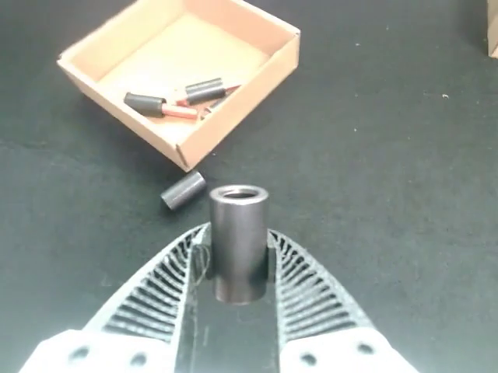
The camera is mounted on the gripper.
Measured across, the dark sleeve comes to 0.7 inches.
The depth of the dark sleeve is 4.3 inches.
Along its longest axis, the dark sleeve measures 1.6 inches.
